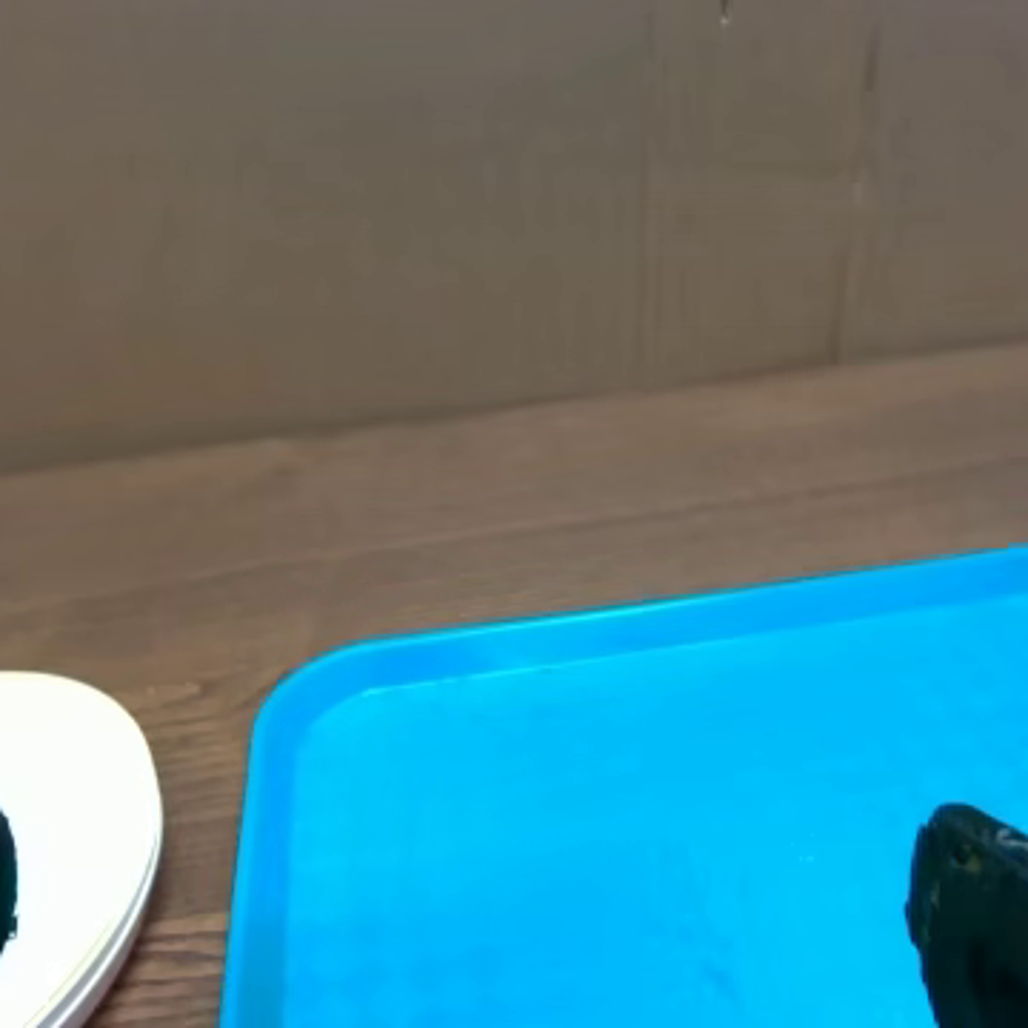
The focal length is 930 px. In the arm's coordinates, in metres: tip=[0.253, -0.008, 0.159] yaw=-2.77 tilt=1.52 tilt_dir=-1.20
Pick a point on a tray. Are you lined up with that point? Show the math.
Tray: at (589, 803)
Spot straight below the gripper: below the picture
Error right in the picture ≈ 0.031 m
Error up in the picture ≈ 0.162 m
Picture right, in the arm's axes = (cos(yaw), sin(yaw)) = (cos(-2.77), sin(-2.77)) = (-0.932, -0.363)
Picture up, in the arm's axes = (-sin(yaw), cos(yaw)) = (0.363, -0.932)
Move = error right × picture right + error up × picture up = 0.031 × (-0.932, -0.363) + 0.162 × (0.363, -0.932) = (0.030, -0.162) m
Target = tip + move = (0.253, -0.008) + (0.030, -0.162) = (0.283, -0.170) m
Distance to move = √(0.030² + (-0.162)²) = 0.165 m
Lined up (within 0.02 m)? 0.165 ≥ 0.02, so no
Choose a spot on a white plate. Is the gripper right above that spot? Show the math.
White plate: at (18, 738)
Spot straight below the gripper: below the picture
Error right in the picture ≈ -0.174 m
Error up in the picture ≈ 0.189 m
Picture right, in the arm's axes = (cos(yaw), sin(yaw)) = (cos(-2.77), sin(-2.77)) = (-0.932, -0.363)
Picture up, in the arm's axes = (-sin(yaw), cos(yaw)) = (0.363, -0.932)
Move = error right × picture right + error up × picture up = -0.174 × (-0.932, -0.363) + 0.189 × (0.363, -0.932) = (0.231, -0.113) m
Target = tip + move = (0.253, -0.008) + (0.231, -0.113) = (0.484, -0.121) m
Distance to move = √(0.231² + (-0.113)²) = 0.257 m
Lined up (within 0.02 m)? 0.257 ≥ 0.02, so no
